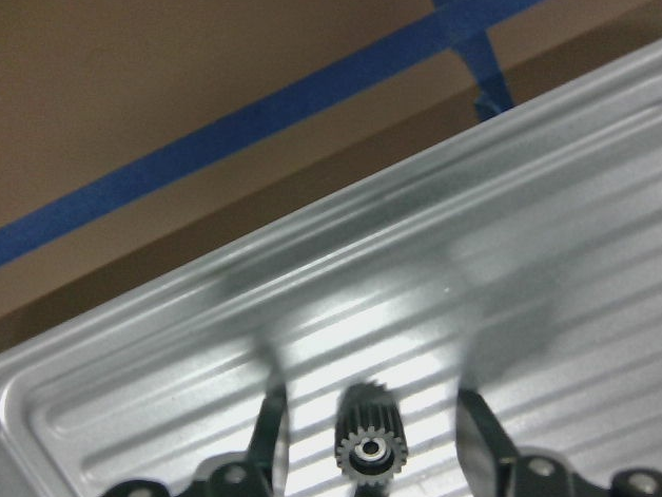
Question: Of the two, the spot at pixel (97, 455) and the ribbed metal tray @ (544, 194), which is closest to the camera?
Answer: the ribbed metal tray @ (544, 194)

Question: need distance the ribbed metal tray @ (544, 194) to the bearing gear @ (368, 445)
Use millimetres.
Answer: around 90 millimetres

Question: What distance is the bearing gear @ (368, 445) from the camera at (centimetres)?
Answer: around 14.9 centimetres

